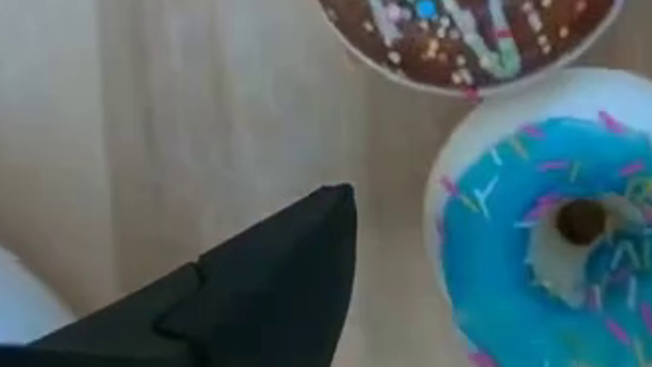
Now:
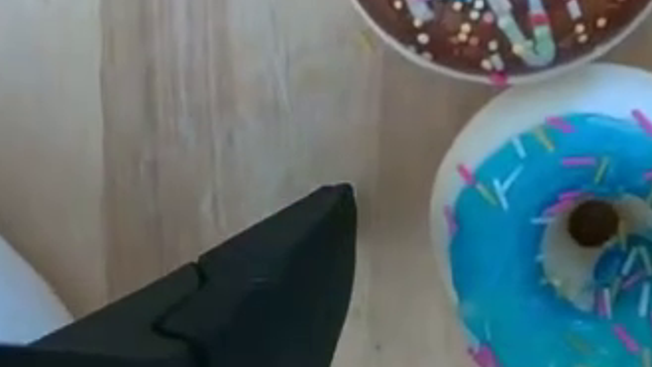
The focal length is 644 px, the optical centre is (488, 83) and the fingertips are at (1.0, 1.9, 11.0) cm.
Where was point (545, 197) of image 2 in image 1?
[525, 202]
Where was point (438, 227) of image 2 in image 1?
[430, 235]
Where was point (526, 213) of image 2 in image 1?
[509, 218]
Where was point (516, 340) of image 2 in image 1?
[511, 341]
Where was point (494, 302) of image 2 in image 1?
[487, 306]
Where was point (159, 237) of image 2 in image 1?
[166, 255]
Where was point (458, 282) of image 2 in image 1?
[452, 289]
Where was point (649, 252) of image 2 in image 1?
[634, 247]
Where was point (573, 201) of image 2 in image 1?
[554, 203]
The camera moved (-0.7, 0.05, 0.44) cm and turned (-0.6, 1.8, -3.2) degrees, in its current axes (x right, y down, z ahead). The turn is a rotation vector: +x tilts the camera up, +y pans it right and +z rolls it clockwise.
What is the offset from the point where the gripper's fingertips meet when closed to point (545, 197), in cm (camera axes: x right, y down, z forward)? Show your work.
Match in image 1: (525, 202)
Lens distortion: small
With the camera's turn undone = (525, 202) rotated by (0.6, -1.8, 3.2) degrees = (498, 196)
Parallax in x = 498 − 545 = -47 px
Pixels from centre = 498 − 488 = 10 px
Depth = (focal length × move right − pixels from centre × move ahead) / parallax = (644 × (-0.7) − 10 × 0.44) / (-47) = (-450.8 − 4.4) / (-47) = -455.2 / (-47) = 9.7 cm
Right of the camera = (x − centre x) × depth / focal length = (545 − 488) × 9.7 / 644 = 0.9 cm
Down from the camera = (y − centre y) × depth / focal length = (197 − 83) × 9.7 / 644 = 1.7 cm
Offset = (right, down, depth) − fingertips = (0.9, 1.7, 9.7) − (1.0, 1.9, 11.0) = (-0.1, -0.2, -1.3) cm
Would the fingertips close on that exact spot? yes
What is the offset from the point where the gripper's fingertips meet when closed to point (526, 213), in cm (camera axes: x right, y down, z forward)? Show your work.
Match in image 1: (509, 218)
Lens distortion: small
With the camera's turn undone = (509, 218) rotated by (0.6, -1.8, 3.2) degrees = (481, 211)
Parallax in x = 481 − 526 = -45 px
Pixels from centre = 481 − 488 = -7 px
Depth = (focal length × move right − pixels from centre × move ahead) / parallax = (644 × (-0.7) − (-7) × 0.44) / (-45) = (-450.8 − (-3.08)) / (-45) = -447.72 / (-45) = 9.9 cm
Right of the camera = (x − centre x) × depth / focal length = (526 − 488) × 9.9 / 644 = 0.6 cm
Down from the camera = (y − centre y) × depth / focal length = (213 − 83) × 9.9 / 644 = 2.0 cm
Offset = (right, down, depth) − fingertips = (0.6, 2.0, 9.9) − (1.0, 1.9, 11.0) = (-0.4, 0.1, -1.1) cm
Would the fingertips close on that exact spot? yes
